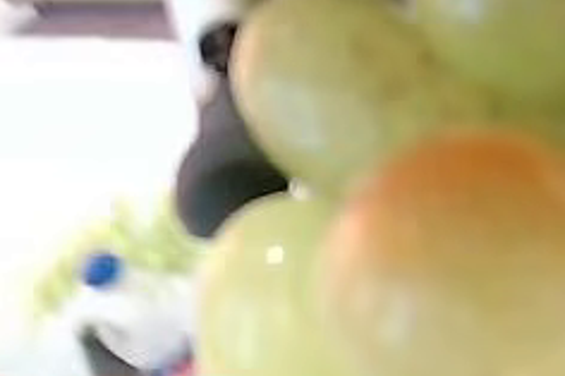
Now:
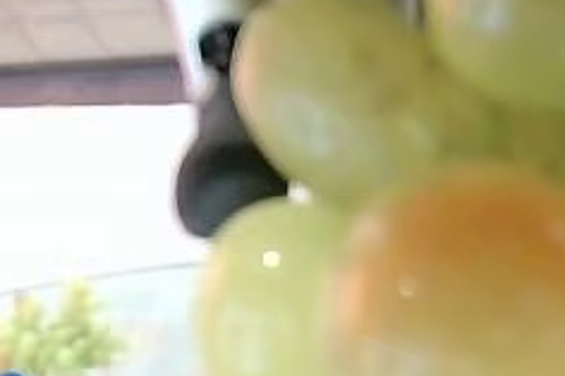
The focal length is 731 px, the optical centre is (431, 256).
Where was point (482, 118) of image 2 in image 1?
moved
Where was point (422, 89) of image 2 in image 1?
moved
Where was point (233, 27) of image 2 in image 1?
on the gripper
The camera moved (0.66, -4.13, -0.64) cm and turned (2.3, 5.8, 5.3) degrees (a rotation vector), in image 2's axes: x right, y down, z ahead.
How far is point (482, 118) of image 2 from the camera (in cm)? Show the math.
In image 1: it moved, so can't triangulate
Depth by eye: about 7.7 cm
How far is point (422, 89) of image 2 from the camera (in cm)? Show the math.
In image 1: it moved, so can't triangulate
Depth by eye: about 7.7 cm
